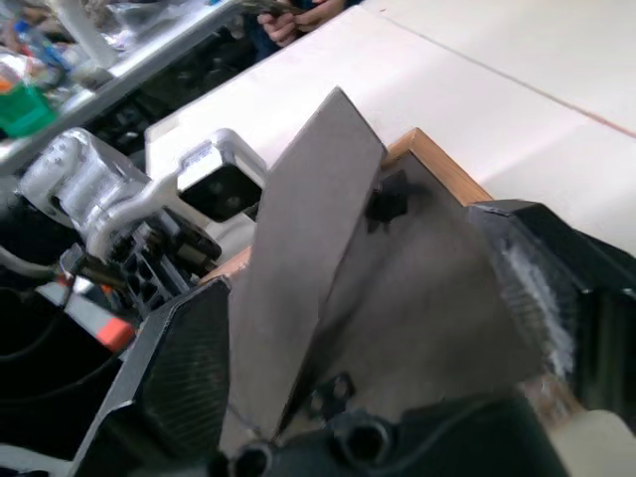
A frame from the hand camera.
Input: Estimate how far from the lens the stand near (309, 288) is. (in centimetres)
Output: 12.1 centimetres
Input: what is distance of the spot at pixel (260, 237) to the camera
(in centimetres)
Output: 13.1 centimetres
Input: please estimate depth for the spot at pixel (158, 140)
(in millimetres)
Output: 518 millimetres
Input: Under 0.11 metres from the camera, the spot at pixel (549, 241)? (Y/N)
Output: Y
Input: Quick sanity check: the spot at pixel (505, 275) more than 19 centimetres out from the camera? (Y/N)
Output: N
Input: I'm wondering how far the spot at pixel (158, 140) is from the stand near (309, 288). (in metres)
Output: 0.469 metres
